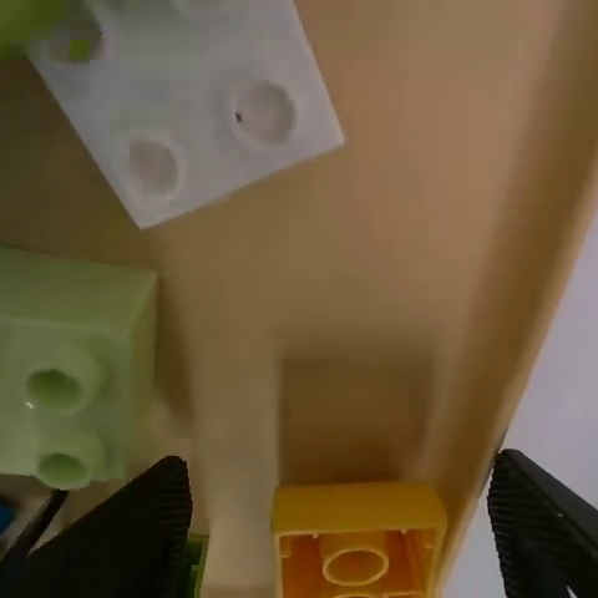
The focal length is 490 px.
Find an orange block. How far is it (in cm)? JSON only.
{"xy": [356, 510], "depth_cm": 8.8}
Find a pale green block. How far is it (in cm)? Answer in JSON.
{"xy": [35, 363], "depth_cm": 6.5}
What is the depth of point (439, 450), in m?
0.109
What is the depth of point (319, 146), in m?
0.067
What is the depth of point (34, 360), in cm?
6.5
